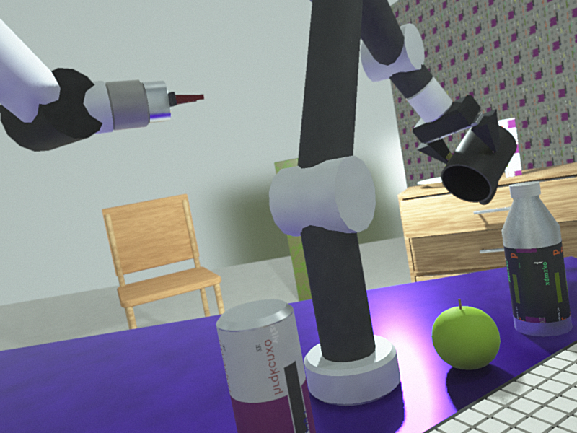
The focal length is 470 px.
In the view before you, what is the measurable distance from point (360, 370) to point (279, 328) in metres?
0.162

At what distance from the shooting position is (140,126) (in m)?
0.674

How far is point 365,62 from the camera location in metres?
0.746

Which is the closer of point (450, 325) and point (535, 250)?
point (450, 325)

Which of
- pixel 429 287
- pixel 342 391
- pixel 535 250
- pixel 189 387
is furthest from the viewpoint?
pixel 429 287

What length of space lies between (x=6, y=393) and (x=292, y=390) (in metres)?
0.504

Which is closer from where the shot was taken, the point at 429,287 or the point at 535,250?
the point at 535,250

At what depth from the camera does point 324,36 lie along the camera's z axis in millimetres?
465

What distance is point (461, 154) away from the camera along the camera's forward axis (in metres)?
0.779

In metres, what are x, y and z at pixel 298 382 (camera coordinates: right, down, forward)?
(0.007, 0.109, 0.306)

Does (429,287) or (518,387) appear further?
(429,287)

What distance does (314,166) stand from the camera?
435 mm

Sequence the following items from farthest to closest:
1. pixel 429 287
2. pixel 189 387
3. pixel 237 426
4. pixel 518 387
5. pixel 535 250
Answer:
pixel 429 287 > pixel 189 387 > pixel 535 250 > pixel 518 387 > pixel 237 426

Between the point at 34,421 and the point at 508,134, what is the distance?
797mm

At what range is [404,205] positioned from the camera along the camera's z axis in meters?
1.554

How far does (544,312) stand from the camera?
1.628 ft

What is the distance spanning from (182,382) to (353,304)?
246mm

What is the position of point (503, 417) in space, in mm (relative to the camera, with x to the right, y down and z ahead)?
(158, 147, 343)

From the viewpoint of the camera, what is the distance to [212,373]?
56.1 centimetres

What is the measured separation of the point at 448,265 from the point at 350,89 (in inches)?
50.49

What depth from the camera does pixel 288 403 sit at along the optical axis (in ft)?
0.980

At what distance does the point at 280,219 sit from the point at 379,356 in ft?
0.524

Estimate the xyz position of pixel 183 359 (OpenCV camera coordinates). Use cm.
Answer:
(-14.0, 19.1, 62.3)
